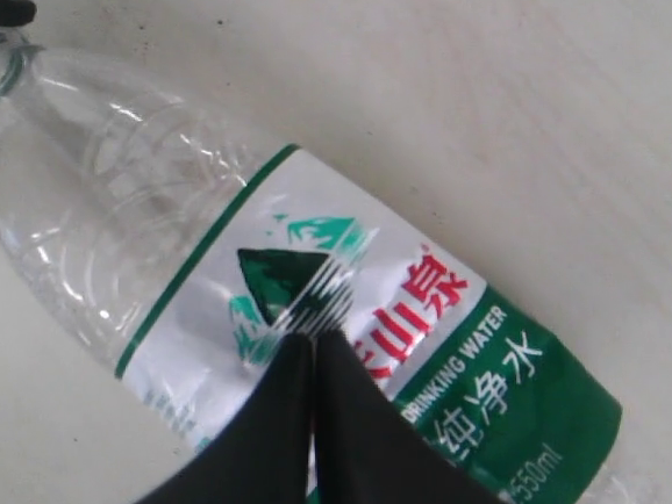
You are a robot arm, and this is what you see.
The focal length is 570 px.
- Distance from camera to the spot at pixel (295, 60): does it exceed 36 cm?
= no
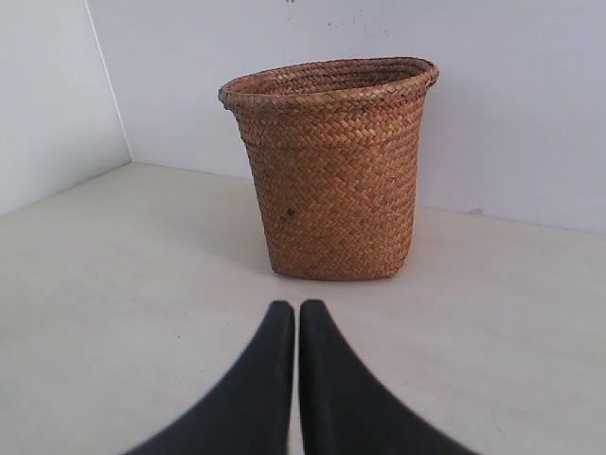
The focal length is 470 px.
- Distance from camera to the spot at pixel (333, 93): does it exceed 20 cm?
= yes
